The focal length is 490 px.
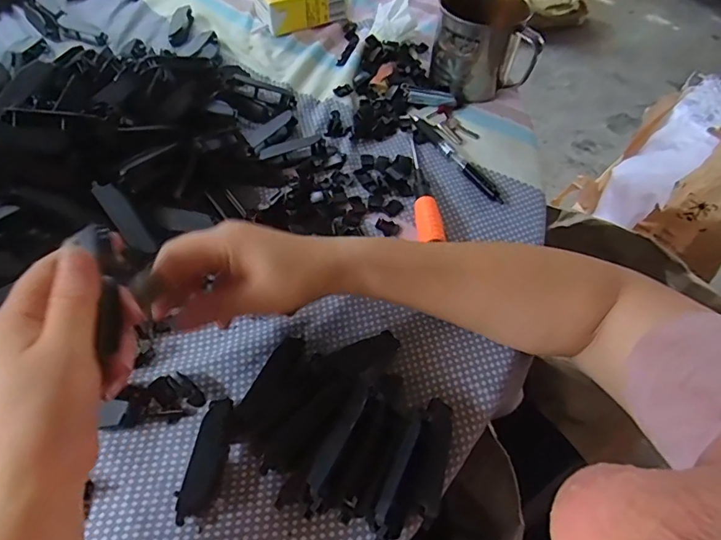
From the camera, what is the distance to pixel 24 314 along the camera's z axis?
0.223 metres

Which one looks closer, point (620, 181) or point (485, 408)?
point (485, 408)

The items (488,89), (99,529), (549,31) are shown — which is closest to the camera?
(99,529)

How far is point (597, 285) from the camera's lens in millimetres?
335

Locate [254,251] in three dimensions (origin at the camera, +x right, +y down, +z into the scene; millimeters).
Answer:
(-63, -11, 291)

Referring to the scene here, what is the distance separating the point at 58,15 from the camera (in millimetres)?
594

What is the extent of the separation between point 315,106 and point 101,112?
218 mm

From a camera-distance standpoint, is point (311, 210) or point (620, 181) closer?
point (311, 210)

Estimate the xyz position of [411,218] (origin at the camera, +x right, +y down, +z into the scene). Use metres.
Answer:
(0.045, -0.046, 0.438)

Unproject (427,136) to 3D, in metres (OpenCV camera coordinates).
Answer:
(0.069, -0.137, 0.499)

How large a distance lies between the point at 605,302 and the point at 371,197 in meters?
0.211

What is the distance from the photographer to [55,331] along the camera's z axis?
21.4 cm

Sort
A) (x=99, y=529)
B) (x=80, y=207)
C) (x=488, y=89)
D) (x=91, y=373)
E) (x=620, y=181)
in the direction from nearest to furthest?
(x=91, y=373), (x=99, y=529), (x=80, y=207), (x=488, y=89), (x=620, y=181)

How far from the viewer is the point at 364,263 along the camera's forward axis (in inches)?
12.17

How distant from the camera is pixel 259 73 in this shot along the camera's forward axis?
0.559m

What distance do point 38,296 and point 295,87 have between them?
39.4 centimetres

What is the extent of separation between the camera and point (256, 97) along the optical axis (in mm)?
515

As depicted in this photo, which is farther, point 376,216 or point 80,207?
point 376,216

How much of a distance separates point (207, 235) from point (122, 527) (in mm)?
177

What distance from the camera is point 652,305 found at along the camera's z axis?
1.076 ft

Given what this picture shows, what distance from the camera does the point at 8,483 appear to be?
19.4cm

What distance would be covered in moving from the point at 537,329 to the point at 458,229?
12.7 cm

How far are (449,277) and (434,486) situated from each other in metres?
0.128
